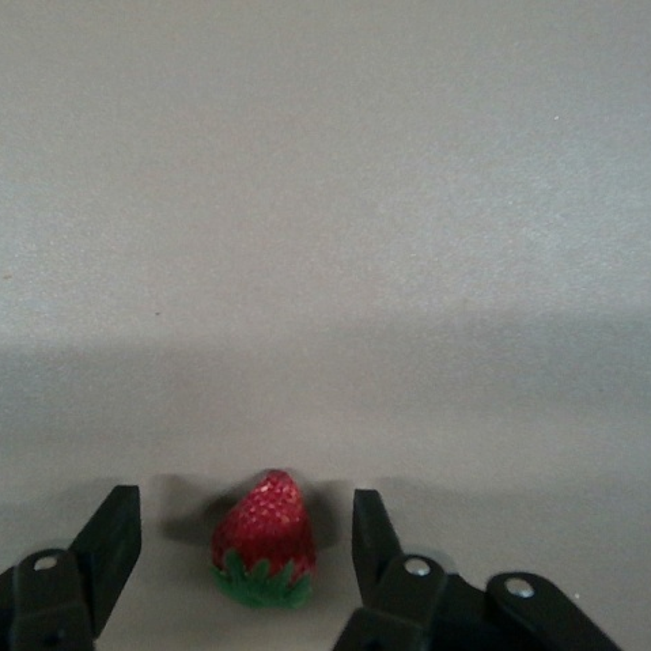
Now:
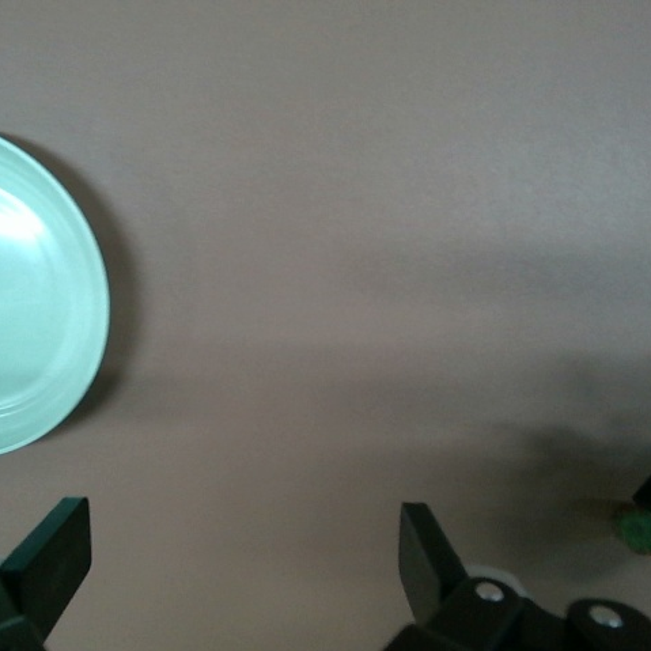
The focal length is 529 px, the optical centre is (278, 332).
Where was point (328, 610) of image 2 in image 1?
out of view
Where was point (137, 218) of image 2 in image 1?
out of view
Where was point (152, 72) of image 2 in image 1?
out of view
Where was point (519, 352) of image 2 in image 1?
[30, 324]
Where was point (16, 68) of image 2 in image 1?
out of view
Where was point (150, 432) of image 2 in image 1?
out of view
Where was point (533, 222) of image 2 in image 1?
[8, 57]
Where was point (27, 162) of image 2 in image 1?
out of view
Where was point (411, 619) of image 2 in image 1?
on the gripper
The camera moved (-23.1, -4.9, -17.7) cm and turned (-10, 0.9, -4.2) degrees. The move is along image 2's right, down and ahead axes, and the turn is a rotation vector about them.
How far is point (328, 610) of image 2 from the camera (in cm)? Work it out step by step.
In image 1: out of view, so can't triangulate
Estimated depth ≈ 37.3 cm
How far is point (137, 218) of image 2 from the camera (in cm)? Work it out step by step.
In image 1: out of view, so can't triangulate
Estimated depth ≈ 31.6 cm
